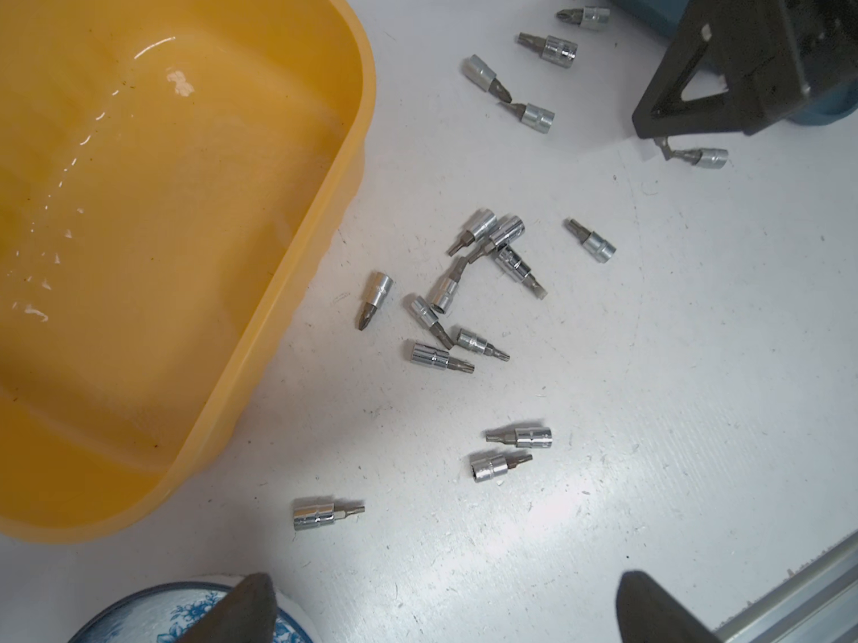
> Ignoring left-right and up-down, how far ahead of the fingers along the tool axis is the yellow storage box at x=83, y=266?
14.6 centimeters along the approach axis.
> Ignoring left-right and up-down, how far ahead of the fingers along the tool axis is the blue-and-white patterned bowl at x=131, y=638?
3.6 centimeters along the approach axis.
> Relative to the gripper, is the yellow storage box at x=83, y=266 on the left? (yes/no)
Yes
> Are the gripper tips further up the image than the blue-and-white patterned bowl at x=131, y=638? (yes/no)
Yes.
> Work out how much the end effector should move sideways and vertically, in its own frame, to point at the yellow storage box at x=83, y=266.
Aligning the claw with the yellow storage box at x=83, y=266 in the gripper's own frame takes 18.1 centimeters to the left and 3.3 centimeters up.
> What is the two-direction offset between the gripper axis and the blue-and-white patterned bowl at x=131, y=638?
Move the gripper 12.5 centimeters to the left and 9.5 centimeters down.
